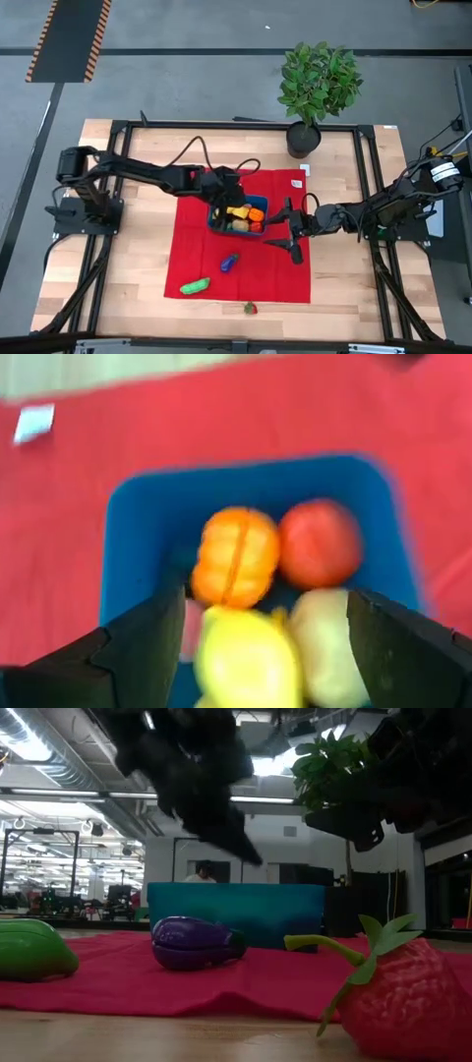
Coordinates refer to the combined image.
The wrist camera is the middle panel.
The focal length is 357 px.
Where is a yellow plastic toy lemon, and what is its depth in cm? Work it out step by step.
Location: (248, 660)
Edges: (195, 668), (301, 668)
Apparent size = 301 - 195 = 106 px
Actual size ≈ 4.6 cm
Distance = focal length * actual size / apparent size = 357 * 4.6 / 106 = 15.5 cm
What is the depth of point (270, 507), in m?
0.185
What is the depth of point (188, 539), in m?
0.209
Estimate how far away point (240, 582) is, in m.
0.164
